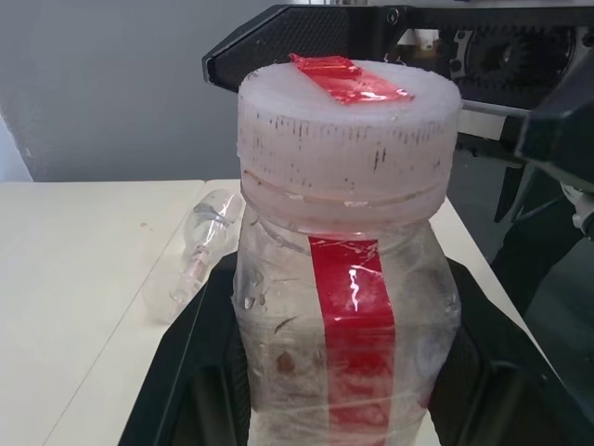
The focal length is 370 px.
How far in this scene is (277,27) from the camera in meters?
0.10

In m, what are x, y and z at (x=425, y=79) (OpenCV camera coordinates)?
(0.023, -0.027, 0.066)

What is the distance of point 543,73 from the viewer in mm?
97

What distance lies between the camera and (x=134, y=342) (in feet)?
1.09

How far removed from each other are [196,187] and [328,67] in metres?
0.57

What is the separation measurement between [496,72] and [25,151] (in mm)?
830

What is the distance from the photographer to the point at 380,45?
12.2cm

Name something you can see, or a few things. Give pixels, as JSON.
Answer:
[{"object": "wine glass", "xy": [200, 247]}, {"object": "bottle", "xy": [344, 279]}]

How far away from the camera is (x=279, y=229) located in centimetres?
6.3

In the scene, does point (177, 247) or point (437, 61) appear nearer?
point (437, 61)

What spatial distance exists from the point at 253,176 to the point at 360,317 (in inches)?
1.13

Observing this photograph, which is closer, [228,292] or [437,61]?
[228,292]

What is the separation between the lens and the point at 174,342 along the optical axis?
6.2 cm

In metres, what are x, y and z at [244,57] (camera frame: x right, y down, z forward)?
(-0.016, -0.049, 0.106)

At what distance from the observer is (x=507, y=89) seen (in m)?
0.10

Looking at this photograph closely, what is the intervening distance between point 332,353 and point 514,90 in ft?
0.30

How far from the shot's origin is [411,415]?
0.07 meters

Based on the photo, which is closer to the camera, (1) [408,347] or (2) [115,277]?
(1) [408,347]
